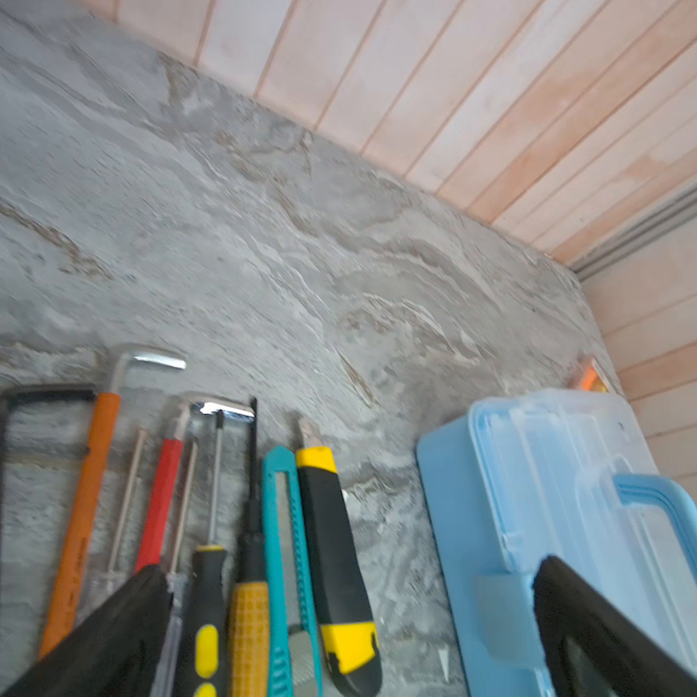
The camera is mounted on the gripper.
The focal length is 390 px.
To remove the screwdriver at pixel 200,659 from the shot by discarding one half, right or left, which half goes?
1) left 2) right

1)

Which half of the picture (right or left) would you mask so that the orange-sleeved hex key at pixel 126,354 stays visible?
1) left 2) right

2)

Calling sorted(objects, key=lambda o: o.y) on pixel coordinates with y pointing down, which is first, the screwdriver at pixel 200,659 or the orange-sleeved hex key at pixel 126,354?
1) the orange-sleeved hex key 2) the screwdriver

1)

